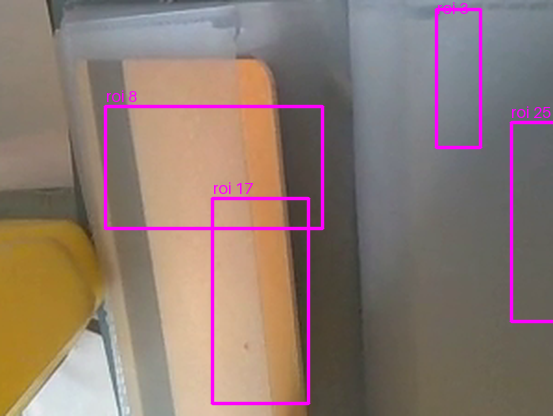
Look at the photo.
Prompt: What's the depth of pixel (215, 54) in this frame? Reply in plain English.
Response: Estimated at 9.5 centimetres.

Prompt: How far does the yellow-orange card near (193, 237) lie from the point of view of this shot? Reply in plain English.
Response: 10.7 centimetres from the camera.

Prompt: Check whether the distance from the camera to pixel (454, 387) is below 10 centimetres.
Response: yes

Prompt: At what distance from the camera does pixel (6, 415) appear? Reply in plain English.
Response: 11.1 centimetres or so.

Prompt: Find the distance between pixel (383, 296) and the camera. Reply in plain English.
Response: It's roughly 8.2 centimetres from the lens.

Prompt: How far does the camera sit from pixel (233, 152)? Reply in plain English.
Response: Roughly 9.5 centimetres.

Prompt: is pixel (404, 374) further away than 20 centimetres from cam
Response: no

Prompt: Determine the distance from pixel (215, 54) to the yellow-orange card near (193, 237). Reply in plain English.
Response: It's about 2.7 centimetres.

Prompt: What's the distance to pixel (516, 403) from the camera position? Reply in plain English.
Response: I'd say 7.1 centimetres.

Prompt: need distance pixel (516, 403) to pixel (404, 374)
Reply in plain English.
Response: Around 1.4 centimetres.

